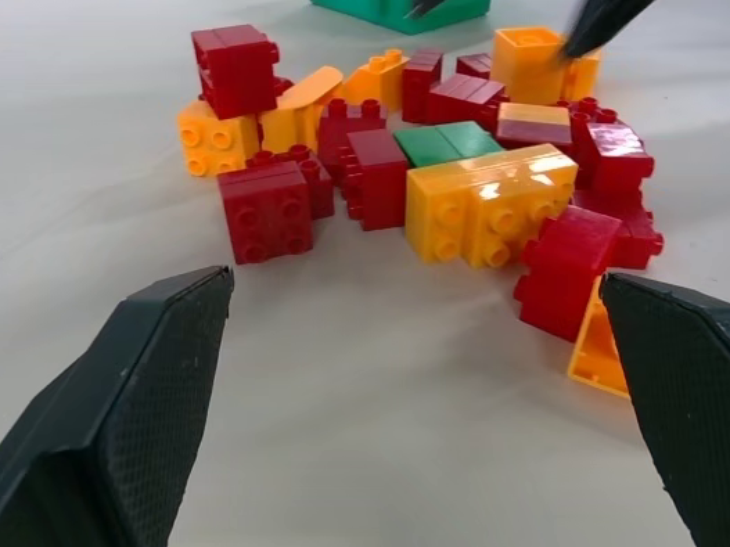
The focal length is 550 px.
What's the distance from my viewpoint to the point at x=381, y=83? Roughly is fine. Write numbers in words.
Thirty centimetres
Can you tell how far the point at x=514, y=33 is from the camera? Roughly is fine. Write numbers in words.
Thirty-one centimetres
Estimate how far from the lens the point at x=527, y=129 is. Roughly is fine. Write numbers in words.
Twenty-five centimetres
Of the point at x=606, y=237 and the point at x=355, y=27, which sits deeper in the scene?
The point at x=355, y=27
